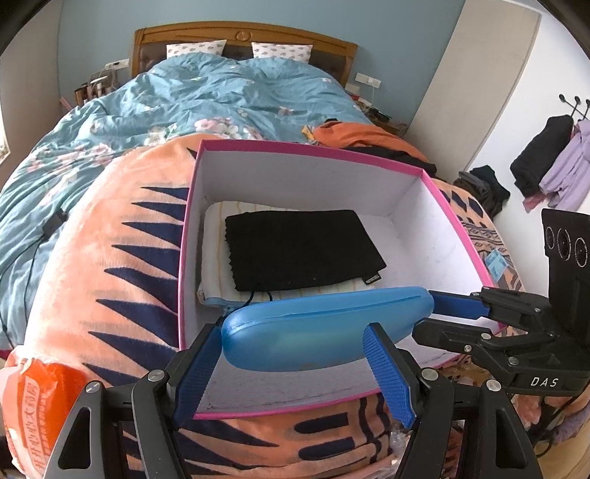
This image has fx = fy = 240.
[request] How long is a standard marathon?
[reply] About 42.2 kilometres.
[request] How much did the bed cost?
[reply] Can't tell from the photo.
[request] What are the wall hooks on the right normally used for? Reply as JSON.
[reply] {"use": "hanging clothes"}
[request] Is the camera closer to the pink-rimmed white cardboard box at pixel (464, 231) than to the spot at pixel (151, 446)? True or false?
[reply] false
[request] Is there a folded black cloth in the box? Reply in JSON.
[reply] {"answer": "yes"}
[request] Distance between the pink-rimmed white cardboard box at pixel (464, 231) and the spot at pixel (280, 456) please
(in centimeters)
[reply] 29.7 cm
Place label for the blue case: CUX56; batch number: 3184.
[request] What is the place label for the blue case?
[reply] The place label for the blue case is CUX56.
